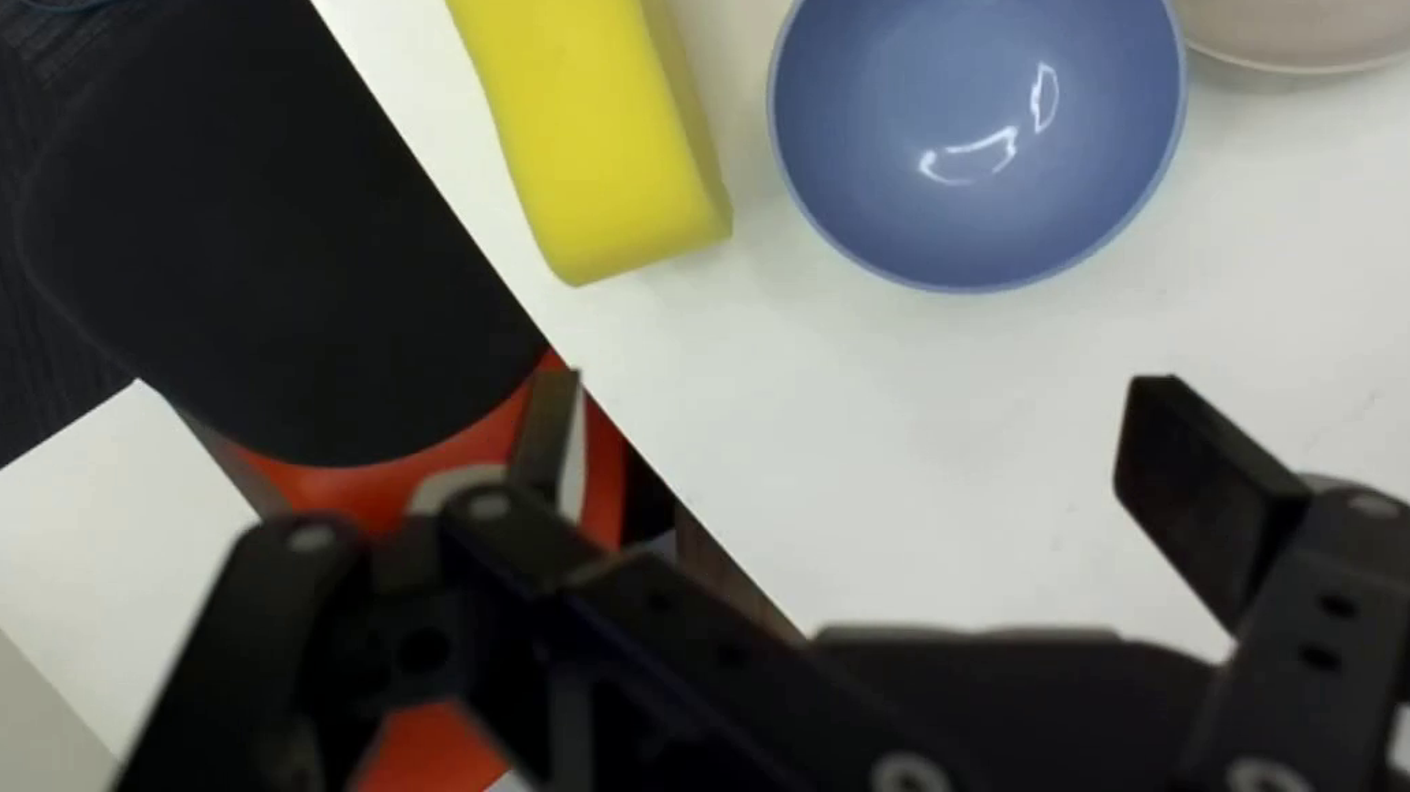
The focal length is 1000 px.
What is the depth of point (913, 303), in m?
0.495
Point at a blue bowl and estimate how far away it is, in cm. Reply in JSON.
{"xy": [973, 83], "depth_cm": 43.5}
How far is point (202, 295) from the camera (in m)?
0.852
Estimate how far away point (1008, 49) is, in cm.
42.4
